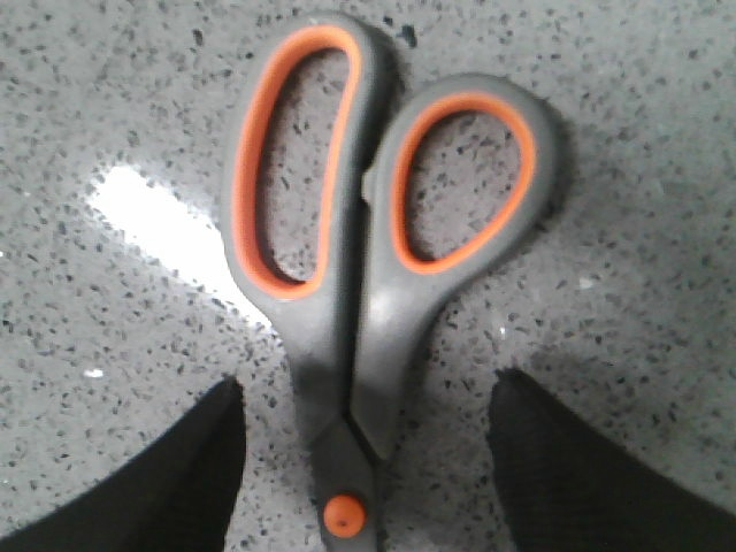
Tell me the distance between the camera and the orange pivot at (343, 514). 0.139 metres
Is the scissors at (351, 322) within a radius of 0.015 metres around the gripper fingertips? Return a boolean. false
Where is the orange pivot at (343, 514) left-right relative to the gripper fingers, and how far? 0.008 metres left
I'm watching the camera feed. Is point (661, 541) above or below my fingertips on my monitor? below
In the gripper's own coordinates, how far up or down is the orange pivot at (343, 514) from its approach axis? 0.035 metres down
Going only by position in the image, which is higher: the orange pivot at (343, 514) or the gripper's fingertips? the gripper's fingertips
